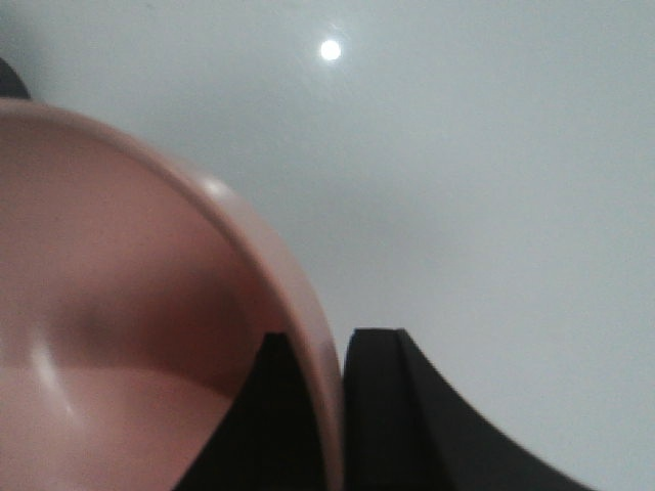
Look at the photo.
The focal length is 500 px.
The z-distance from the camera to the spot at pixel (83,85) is thirty-three centimetres.
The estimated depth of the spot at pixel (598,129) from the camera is thirty-one centimetres.
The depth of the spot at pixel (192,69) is thirty-three centimetres.
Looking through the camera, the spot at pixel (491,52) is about thirty-two centimetres away.
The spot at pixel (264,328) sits fourteen centimetres from the camera.
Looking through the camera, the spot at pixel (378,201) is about thirty centimetres away.
